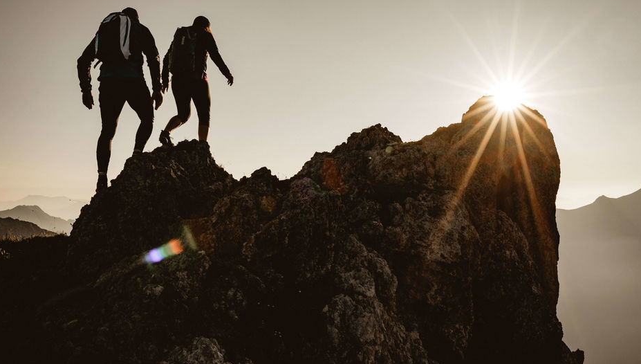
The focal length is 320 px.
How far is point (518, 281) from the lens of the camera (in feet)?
30.3

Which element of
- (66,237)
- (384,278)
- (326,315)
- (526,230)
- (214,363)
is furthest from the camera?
(526,230)

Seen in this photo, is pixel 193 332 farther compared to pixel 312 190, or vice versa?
pixel 312 190

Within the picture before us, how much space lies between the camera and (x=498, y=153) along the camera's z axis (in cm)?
1122

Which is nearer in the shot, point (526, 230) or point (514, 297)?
point (514, 297)

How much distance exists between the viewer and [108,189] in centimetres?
685

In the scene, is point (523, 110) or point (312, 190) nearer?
point (312, 190)

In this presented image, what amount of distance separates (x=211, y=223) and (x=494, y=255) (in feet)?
26.5

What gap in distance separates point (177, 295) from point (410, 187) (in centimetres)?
686

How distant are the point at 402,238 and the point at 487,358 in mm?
3820

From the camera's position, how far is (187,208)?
731cm

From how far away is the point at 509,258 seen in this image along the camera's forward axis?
9.48 metres

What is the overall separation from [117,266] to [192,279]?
1.46 m

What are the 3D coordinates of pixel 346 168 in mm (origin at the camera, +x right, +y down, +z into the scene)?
(792, -412, 9694)

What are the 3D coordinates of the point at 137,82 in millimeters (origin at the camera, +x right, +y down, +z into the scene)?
(-4049, -2201, 7068)

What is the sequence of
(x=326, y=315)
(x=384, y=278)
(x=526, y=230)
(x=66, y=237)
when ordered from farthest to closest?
(x=526, y=230), (x=66, y=237), (x=384, y=278), (x=326, y=315)

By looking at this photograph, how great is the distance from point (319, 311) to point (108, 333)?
3.39 m

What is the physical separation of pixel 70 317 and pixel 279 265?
11.5 ft

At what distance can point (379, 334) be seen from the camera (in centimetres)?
607

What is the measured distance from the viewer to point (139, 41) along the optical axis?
7.03 m

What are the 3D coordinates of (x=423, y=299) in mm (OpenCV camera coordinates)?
(2525, 2871, 7700)

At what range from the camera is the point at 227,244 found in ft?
22.8

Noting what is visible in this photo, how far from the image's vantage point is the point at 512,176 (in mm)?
11460
